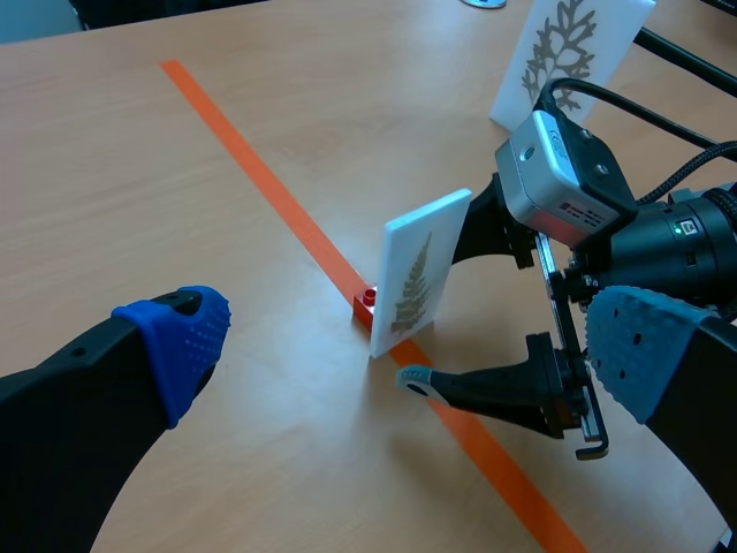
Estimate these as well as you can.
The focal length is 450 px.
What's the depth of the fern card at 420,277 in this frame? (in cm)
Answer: 24.4
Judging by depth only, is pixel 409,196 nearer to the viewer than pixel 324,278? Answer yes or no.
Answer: no
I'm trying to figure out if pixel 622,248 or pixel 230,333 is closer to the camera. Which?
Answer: pixel 622,248
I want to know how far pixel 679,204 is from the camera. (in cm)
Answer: 20.6
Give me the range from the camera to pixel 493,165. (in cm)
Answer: 39.7
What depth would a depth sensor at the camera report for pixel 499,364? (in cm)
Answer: 29.1
